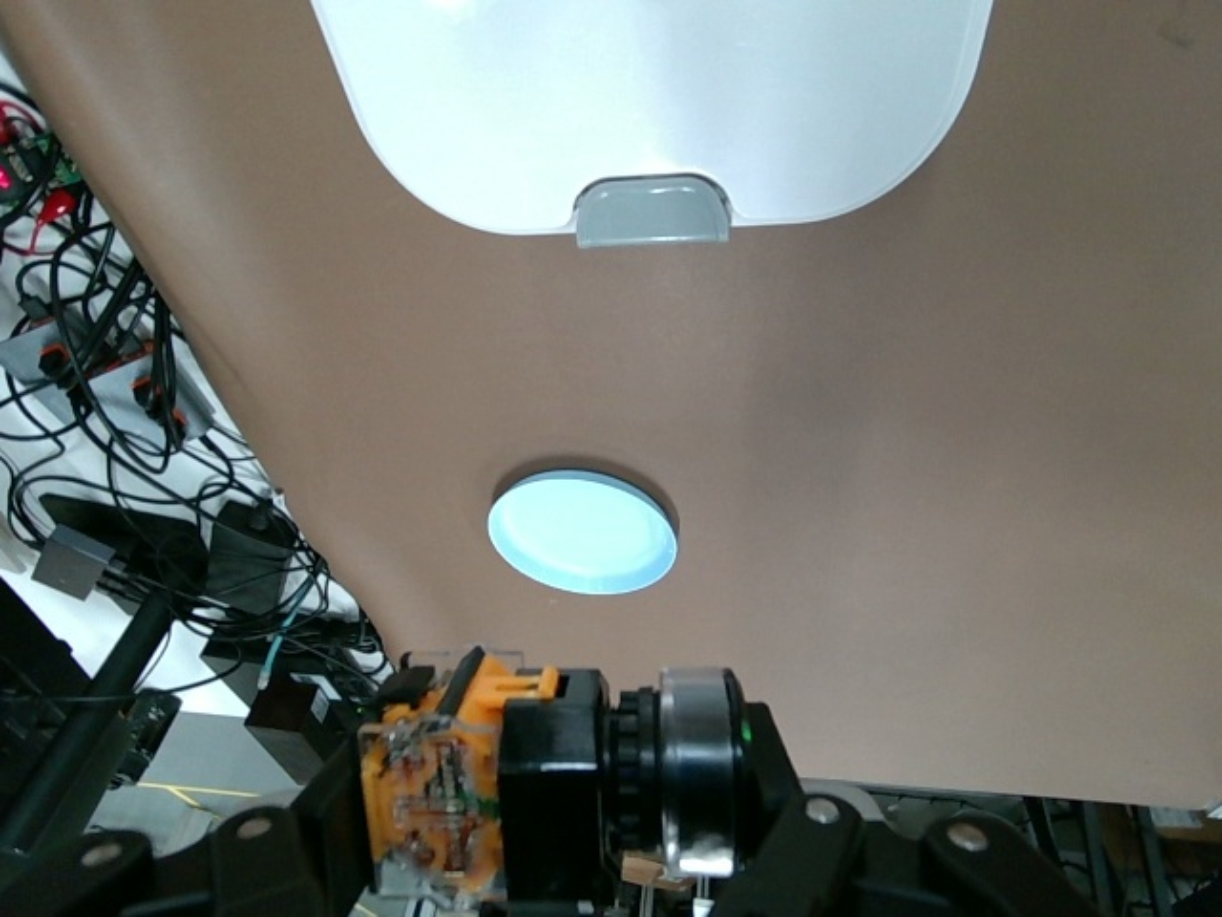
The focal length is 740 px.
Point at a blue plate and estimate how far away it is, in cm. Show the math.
Position in the image: (581, 530)
Opposite edges: (487, 518), (676, 545)
Size in pixels = √((676 − 487)² + (545 − 518)²) = 191 px
Actual size ≈ 18.6 cm
Depth = focal length × actual size / size in pixels = 740 × 18.6 / 191 = 72.1 cm
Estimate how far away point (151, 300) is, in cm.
59.5
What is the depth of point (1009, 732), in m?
0.94
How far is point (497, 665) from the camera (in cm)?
14.1
